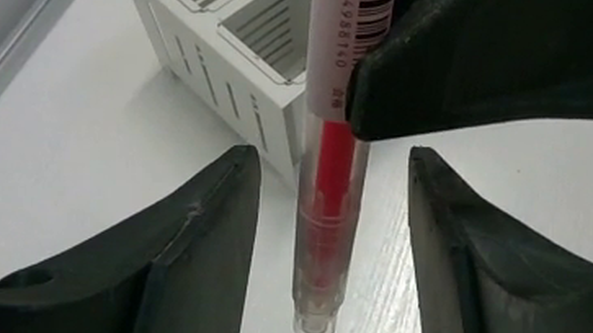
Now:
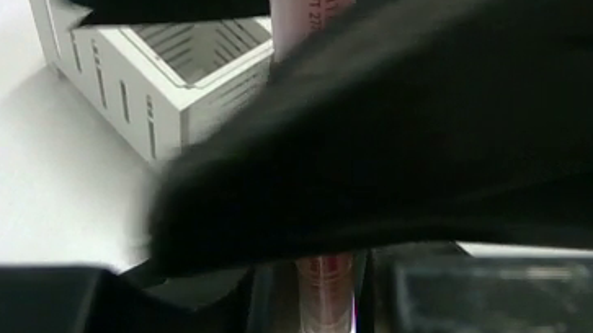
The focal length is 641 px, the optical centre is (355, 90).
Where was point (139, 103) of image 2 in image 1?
[245, 102]
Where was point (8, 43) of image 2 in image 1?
[126, 50]
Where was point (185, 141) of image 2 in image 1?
[292, 134]
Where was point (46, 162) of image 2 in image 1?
[171, 161]
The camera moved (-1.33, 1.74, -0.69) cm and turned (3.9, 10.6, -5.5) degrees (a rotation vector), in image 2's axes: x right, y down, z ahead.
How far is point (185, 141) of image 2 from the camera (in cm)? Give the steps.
In image 1: (292, 134)
Lens distortion: small
With the camera's turn undone = (292, 134) rotated by (-3.9, -10.6, 5.5) degrees = (162, 168)
Shift in y = 168 - 141 = 27 px
Pixels from centre = 168 - 90 = 78 px
Depth = (focal length * move down - pixels from centre * move ahead) / shift = (641 * 1.74 - 78 * (-0.69)) / 27 = (1115.34 - (-53.82)) / 27 = 1169.16 / 27 = 43.3 cm
